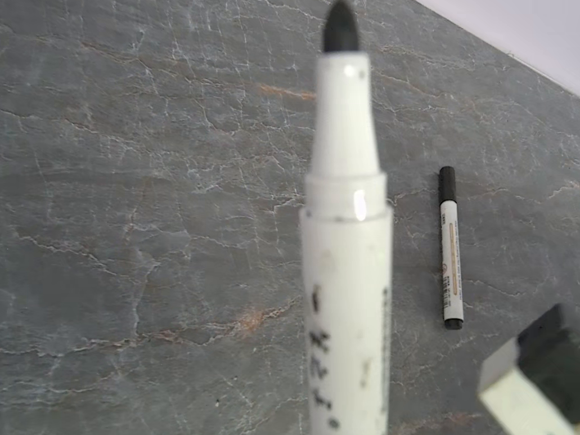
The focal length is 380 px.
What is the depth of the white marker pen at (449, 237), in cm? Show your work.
Actual span ≈ 13.6 cm
Edges: (446, 166), (454, 328)
Span in pixels = √((454 − 446)² + (328 − 166)²) = 162 px
Distance from the camera = focal length × actual span ÷ span in pixels = 380 × 13.6 ÷ 162 = 31.9 cm
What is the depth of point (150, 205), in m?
0.226
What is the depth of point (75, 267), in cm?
19.9
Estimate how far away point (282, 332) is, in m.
0.237
